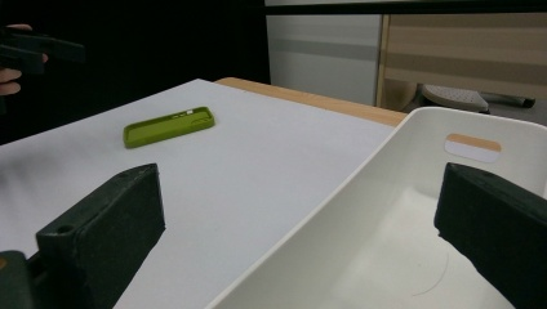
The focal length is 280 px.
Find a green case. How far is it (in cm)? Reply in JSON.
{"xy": [172, 125], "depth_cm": 50.4}
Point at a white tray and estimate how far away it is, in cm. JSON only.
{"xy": [363, 256], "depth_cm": 23.3}
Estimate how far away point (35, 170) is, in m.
0.42
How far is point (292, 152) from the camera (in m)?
0.39
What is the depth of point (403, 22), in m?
1.29
